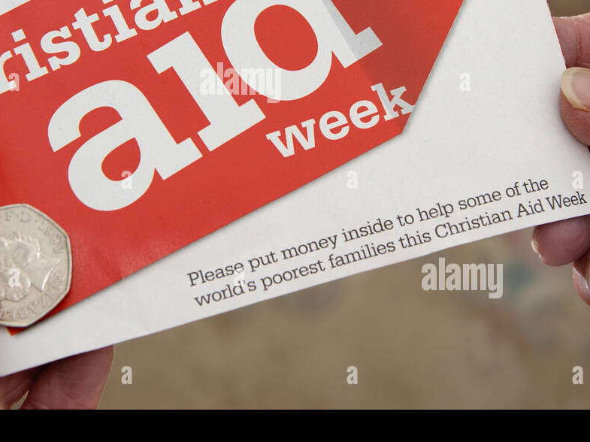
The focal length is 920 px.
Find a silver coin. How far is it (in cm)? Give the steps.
Pixel: (22, 261)
Endpoints: (8, 206), (36, 320)
Size in the image = √((36 − 8)² + (320 − 206)²) = 117 px
Real size ≈ 2.7 cm
Distance = focal length × real size ÷ size in the image = 920 × 2.7 ÷ 117 = 21.2 cm
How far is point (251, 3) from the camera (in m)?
0.223
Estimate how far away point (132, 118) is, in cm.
21.7
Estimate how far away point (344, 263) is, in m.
0.213
